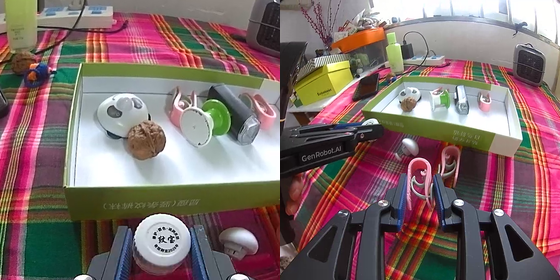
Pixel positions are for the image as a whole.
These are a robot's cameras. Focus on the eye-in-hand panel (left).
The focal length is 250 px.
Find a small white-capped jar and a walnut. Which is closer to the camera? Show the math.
Small white-capped jar: at (162, 241), depth ≈ 11.0 cm
Walnut: at (146, 140), depth ≈ 18.0 cm
Depths: 11.0 < 18.0
Answer: small white-capped jar
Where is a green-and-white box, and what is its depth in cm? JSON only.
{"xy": [200, 196], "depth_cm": 15.0}
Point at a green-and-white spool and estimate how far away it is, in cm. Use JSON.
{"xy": [206, 123], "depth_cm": 19.0}
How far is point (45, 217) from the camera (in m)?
0.148
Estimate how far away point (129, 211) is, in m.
0.150
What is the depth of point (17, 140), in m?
0.183
